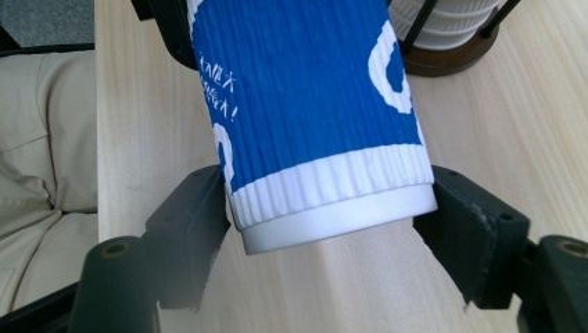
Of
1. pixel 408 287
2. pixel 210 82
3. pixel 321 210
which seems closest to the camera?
pixel 321 210

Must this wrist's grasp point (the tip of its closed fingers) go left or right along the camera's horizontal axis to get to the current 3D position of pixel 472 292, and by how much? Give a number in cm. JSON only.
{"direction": "right", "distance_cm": 3.5}

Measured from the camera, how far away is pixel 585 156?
0.206 meters

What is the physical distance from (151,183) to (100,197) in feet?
0.110

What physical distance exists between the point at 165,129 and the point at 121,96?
44 mm

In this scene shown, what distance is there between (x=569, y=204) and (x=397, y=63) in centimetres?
20.5

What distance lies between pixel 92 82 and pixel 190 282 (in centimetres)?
31.0

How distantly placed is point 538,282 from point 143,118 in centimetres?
22.4

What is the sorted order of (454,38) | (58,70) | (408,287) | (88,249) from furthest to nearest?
1. (58,70)
2. (88,249)
3. (454,38)
4. (408,287)

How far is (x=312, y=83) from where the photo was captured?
0.214 feet

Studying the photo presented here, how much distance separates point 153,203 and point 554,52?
0.314 m

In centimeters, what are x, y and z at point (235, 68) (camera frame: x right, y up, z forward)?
(-1.6, 2.7, 8.4)

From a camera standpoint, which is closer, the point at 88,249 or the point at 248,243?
the point at 248,243

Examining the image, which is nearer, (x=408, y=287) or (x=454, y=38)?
(x=408, y=287)

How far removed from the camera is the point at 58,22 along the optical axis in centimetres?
105.8

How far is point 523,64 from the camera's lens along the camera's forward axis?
0.742ft

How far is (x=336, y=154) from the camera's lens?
6.4cm

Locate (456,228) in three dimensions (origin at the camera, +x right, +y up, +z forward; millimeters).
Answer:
(42, -16, 77)

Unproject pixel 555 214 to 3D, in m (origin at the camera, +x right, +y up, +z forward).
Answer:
(0.171, -0.031, 0.194)

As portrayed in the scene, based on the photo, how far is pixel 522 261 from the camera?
0.066 m

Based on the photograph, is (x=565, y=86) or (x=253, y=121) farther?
(x=565, y=86)

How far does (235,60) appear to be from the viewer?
0.274 ft

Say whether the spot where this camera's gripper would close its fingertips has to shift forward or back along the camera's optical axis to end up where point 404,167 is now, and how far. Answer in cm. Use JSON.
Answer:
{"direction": "back", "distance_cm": 4.4}

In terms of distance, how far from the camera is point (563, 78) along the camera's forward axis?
0.732 ft

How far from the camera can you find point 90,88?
297 mm

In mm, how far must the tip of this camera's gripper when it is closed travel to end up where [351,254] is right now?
92

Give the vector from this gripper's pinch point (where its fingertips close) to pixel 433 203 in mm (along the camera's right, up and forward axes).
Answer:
(25, -1, -39)
